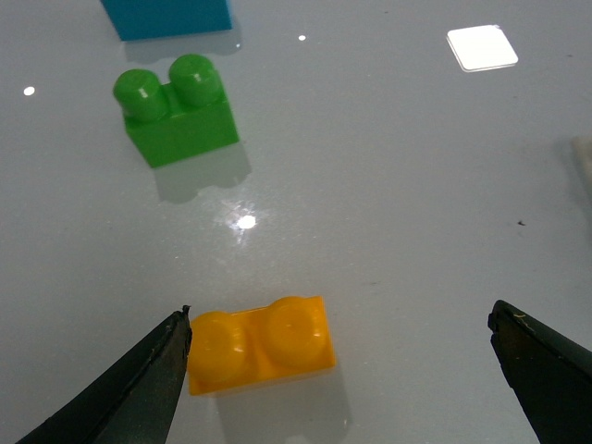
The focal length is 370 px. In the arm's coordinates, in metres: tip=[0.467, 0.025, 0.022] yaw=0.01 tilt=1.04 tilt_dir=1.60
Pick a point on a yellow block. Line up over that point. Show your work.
Yellow block: at (261, 345)
Going straight down, the gripper lands at: (321, 343)
Offset right in the picture ≈ -0.024 m
Offset up in the picture ≈ 0.000 m
Picture right, in the arm's axes = (cos(yaw), sin(yaw)) = (cos(0.01), sin(0.01)) = (1.000, 0.010)
Picture up, in the arm's axes = (-sin(yaw), cos(yaw)) = (-0.010, 1.000)
Move = offset right × picture right + offset up × picture up = -0.024 × (1.000, 0.010) + 0.000 × (-0.010, 1.000) = (-0.024, 0.000) m
Goal = tip + move = (0.467, 0.025) + (-0.024, 0.000) = (0.443, 0.025) m
Length of the move = √((-0.024)² + 0.000²) = 0.024 m
Lined up before moving (within 0.02 m)? 0.024 ≥ 0.02, so no
